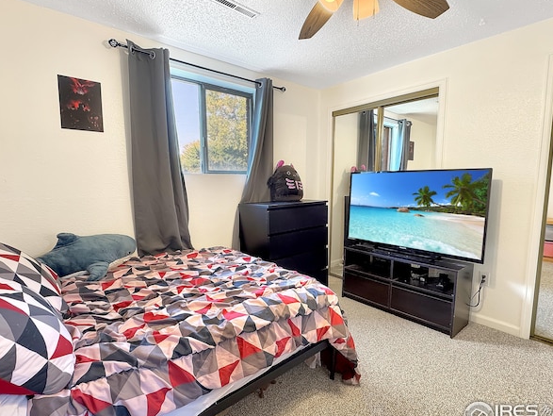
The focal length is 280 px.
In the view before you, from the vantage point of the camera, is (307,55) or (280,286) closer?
(280,286)

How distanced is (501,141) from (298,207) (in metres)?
1.77

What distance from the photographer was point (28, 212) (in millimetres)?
1931

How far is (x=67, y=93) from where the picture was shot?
204cm

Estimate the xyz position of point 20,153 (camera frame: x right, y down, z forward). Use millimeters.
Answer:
(-1720, -366, 1889)

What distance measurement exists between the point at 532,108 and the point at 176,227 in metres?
2.96

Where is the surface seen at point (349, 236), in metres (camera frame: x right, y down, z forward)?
(0.80, 0.31, 3.00)

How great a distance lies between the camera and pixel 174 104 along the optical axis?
2615 mm

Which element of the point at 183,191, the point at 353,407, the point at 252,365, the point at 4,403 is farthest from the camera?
the point at 183,191

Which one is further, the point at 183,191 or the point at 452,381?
the point at 183,191

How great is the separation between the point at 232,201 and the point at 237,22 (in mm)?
1587

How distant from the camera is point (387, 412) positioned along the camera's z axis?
58.1 inches

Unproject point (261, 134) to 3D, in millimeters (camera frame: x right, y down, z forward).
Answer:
(-159, -786, 3002)

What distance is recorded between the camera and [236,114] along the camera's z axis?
3.02 metres

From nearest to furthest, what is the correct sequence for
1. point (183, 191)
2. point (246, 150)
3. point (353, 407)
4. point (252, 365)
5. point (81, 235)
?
point (252, 365) → point (353, 407) → point (81, 235) → point (183, 191) → point (246, 150)

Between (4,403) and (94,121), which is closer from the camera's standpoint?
(4,403)

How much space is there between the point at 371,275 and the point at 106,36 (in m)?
3.05

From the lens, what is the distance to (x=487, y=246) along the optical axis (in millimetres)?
2350

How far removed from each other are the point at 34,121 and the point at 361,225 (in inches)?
111

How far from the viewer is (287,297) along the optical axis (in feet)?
4.72

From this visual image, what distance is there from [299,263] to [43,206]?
84.6 inches

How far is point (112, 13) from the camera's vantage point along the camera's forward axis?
6.58ft

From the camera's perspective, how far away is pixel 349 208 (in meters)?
2.99
